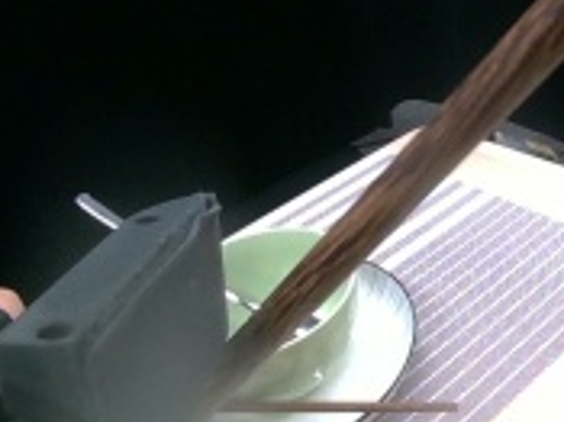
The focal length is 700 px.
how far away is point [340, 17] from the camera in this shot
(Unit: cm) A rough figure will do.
It's roughly 164 cm from the lens.
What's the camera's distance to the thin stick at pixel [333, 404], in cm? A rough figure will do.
It's roughly 38 cm from the lens.
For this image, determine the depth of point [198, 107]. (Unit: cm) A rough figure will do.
Roughly 148 cm.
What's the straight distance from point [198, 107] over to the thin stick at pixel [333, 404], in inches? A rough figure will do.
About 46 in apart.
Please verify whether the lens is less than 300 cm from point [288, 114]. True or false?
True.
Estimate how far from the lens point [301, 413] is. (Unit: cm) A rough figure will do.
Estimated at 41 cm.
